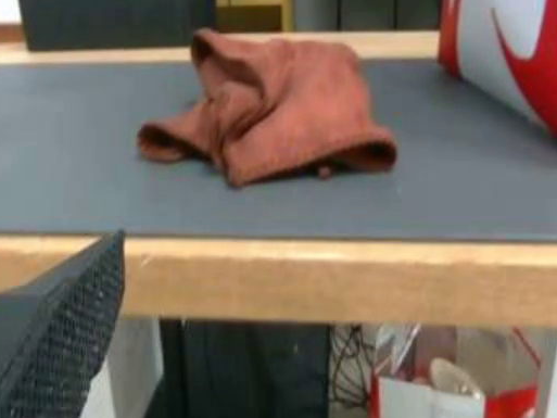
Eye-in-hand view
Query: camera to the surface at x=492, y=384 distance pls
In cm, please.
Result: About 106.0cm
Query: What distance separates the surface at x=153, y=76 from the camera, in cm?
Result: About 51.0cm
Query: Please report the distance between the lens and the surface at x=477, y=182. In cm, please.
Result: About 25.0cm
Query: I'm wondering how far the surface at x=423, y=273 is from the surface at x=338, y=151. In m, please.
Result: About 0.078m
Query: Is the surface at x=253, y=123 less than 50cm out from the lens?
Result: Yes
